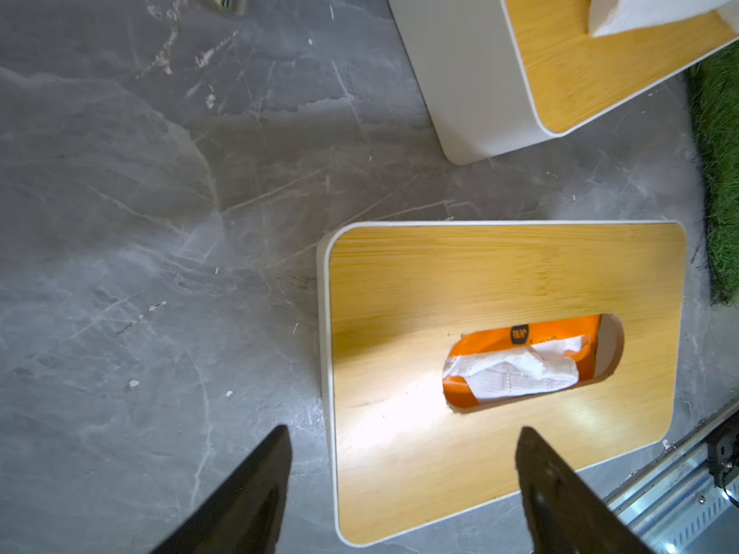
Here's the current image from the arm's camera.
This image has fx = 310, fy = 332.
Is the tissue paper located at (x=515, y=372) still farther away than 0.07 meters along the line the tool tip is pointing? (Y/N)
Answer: N.
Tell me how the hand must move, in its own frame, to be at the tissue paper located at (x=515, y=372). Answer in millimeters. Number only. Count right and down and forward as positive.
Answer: +56, +21, +49
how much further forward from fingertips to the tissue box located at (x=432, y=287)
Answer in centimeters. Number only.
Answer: 5.0
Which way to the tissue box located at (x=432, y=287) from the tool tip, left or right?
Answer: right
